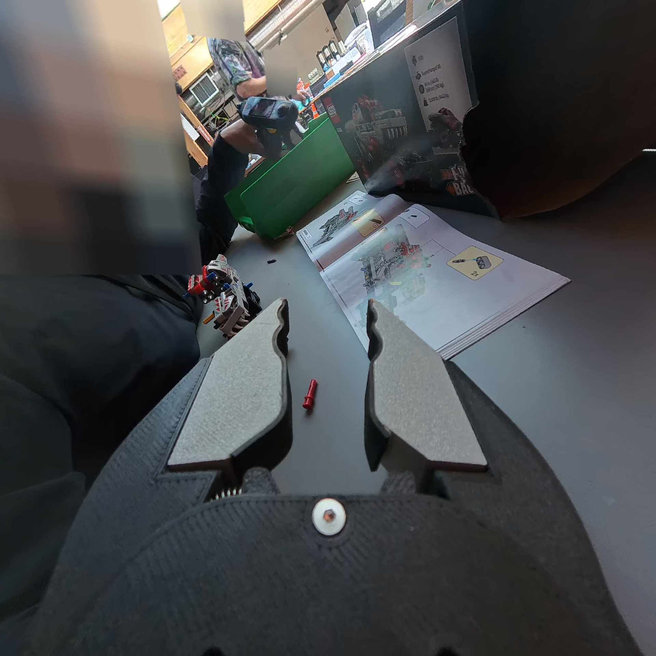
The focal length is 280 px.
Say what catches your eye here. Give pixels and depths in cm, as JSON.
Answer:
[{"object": "table", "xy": [532, 372], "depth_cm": 14.4}]

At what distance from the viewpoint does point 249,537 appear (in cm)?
4.7

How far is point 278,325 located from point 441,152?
0.744 ft

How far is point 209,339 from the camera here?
410 mm

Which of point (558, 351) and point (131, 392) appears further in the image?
point (131, 392)

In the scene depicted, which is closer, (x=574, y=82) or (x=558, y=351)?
(x=558, y=351)

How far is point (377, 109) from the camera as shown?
27.0cm

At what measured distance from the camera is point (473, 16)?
0.15m

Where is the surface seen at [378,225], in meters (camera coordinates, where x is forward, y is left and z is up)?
(0.320, -0.059, 0.120)

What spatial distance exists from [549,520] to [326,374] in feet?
0.59

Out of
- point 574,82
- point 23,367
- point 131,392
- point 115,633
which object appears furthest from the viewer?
point 131,392

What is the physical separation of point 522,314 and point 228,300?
0.777 feet

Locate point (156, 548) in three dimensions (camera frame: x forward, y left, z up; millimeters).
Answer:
(46, 28, -37)

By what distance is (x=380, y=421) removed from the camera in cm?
7.2

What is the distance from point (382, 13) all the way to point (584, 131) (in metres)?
1.85

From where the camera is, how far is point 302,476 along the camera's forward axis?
7.01 inches

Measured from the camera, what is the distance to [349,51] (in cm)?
398.6

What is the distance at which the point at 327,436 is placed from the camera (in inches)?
7.40
